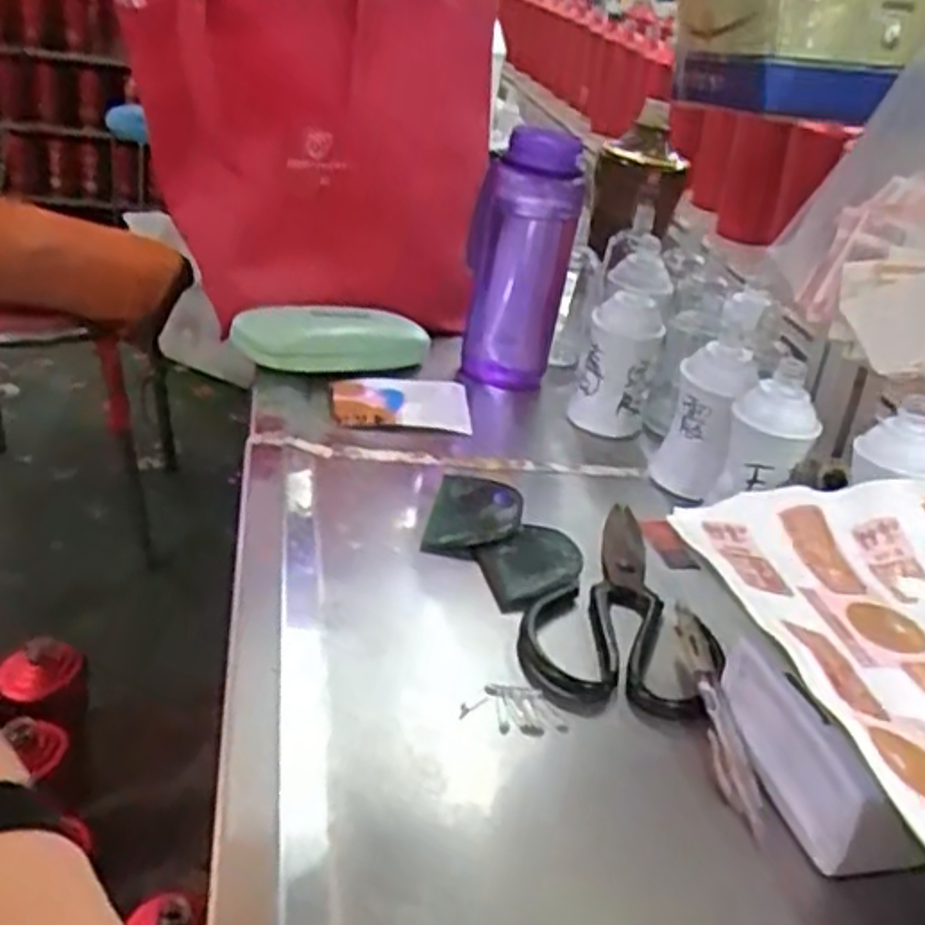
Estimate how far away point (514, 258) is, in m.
0.75
